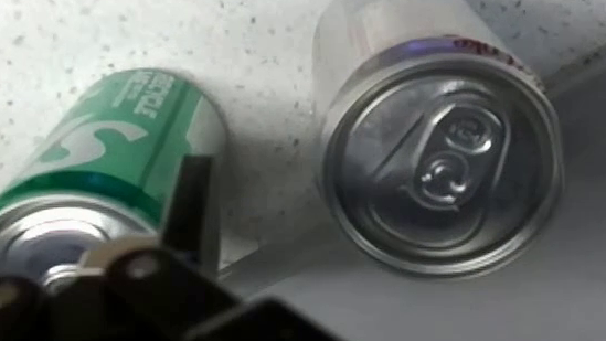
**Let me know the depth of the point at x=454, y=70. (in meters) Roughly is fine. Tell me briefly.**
It's 0.17 m away.

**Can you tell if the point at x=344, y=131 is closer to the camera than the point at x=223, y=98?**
yes

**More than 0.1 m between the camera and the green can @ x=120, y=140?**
yes

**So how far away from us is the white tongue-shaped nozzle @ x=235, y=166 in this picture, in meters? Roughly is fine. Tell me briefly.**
I can't find the white tongue-shaped nozzle in this picture.

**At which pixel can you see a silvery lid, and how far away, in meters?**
x=440, y=173, 0.18 m

